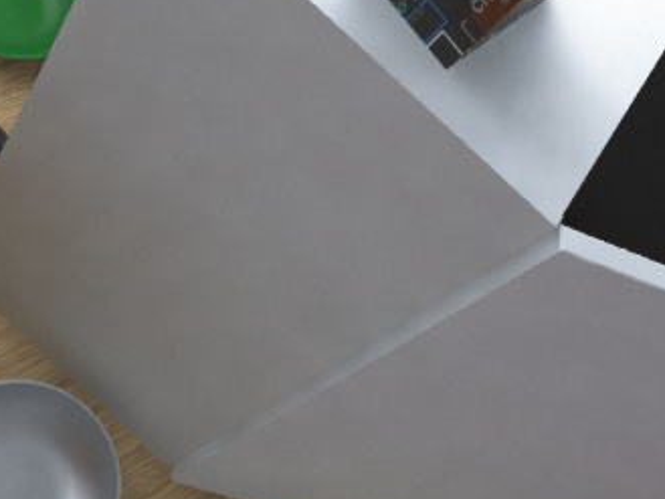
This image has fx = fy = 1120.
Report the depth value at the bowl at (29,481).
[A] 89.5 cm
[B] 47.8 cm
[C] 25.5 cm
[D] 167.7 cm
A
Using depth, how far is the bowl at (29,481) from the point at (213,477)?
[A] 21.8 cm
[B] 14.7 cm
B
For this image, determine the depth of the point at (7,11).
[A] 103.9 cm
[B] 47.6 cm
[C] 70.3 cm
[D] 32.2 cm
A
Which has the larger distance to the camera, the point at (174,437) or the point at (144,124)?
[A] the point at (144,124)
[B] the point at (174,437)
B
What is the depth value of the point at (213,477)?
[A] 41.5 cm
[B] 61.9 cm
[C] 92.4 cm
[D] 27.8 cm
C
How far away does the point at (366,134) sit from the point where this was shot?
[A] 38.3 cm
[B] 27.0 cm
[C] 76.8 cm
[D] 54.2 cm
D
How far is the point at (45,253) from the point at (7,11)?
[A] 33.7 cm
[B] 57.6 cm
A
